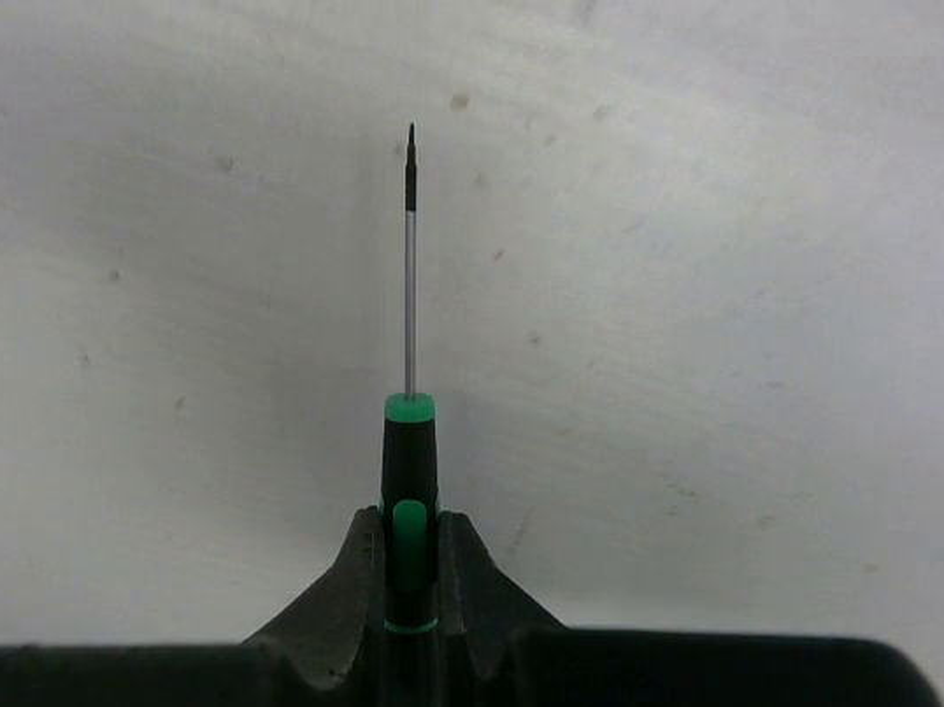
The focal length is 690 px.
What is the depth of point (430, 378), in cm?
15.9
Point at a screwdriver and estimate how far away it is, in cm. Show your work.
Position in the image: (407, 486)
Opposite edges: (383, 463), (435, 462)
Apparent size = sqrt((435 - 383)^2 + (463 - 462)^2) = 52 px
True size ≈ 1.1 cm
Depth = focal length * true size / apparent size = 690 * 1.1 / 52 = 14.6 cm
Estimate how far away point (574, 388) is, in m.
0.16
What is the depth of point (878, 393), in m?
0.16
